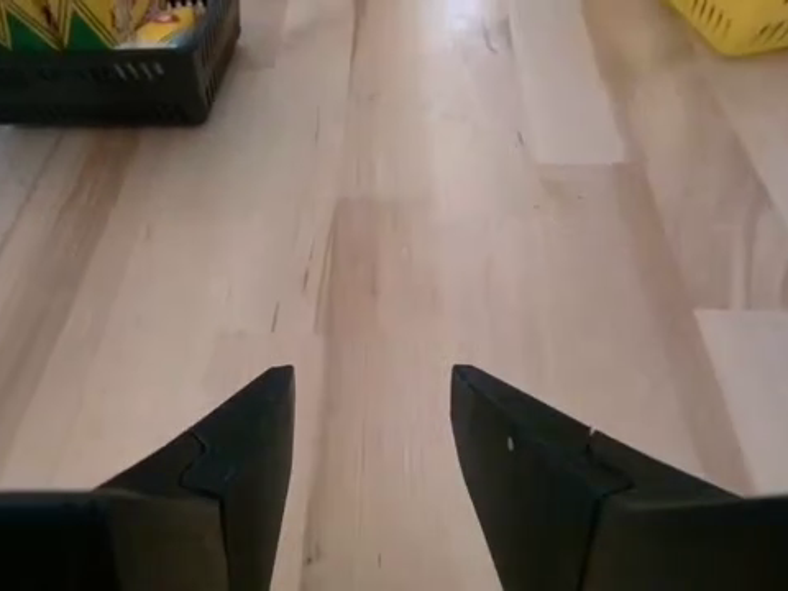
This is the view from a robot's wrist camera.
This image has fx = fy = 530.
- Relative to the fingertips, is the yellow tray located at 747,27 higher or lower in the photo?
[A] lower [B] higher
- B
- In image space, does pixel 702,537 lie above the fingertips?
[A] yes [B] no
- B
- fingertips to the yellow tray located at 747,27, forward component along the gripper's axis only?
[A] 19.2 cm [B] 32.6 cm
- A
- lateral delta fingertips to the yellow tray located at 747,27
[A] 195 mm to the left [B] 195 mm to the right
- B
